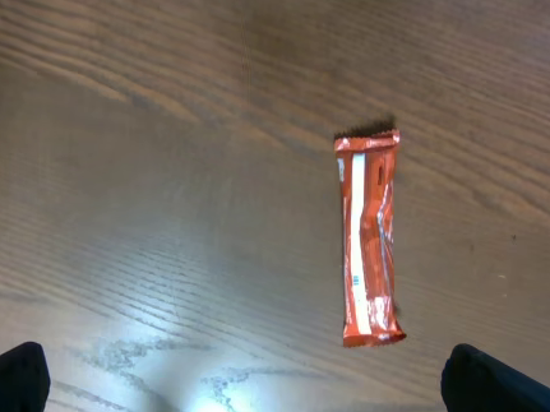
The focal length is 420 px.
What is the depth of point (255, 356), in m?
0.366
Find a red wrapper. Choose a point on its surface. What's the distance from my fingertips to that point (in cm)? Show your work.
Where the fingertips would meet: at (239, 366), depth ≈ 9.5 cm
Red wrapper: at (366, 154), depth ≈ 34.2 cm
Forward = object depth − fingertip depth = 34.2 − 9.5 = 24.7 cm
Right of the fingertips ≈ 10.2 cm
Down from the fingertips ≈ -8.8 cm
Straight-line distance = √(forward² + right² + down²) = √(24.7² + 10.2² + (-8.8)²) = 28.1 cm
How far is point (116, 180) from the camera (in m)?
0.350
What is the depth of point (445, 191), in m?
0.358
